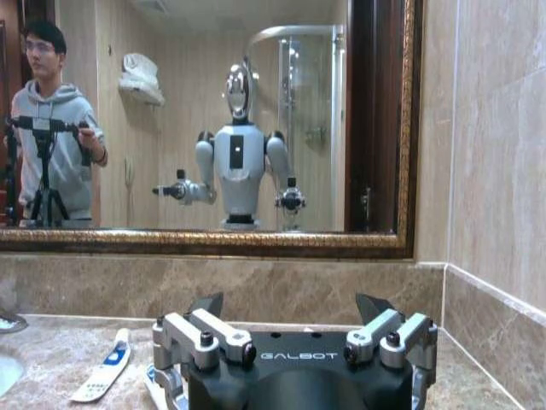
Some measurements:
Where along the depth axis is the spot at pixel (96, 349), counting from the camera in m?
It's 0.61m away.
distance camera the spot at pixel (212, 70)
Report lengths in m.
The depth is 2.78m.
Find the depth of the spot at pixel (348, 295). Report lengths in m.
Its depth is about 0.69m.
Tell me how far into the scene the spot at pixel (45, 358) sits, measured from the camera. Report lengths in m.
About 0.58m.
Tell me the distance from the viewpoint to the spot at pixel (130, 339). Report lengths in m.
Roughly 0.64m from the viewpoint.
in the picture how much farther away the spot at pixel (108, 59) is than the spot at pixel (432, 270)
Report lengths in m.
Around 1.43m deeper.
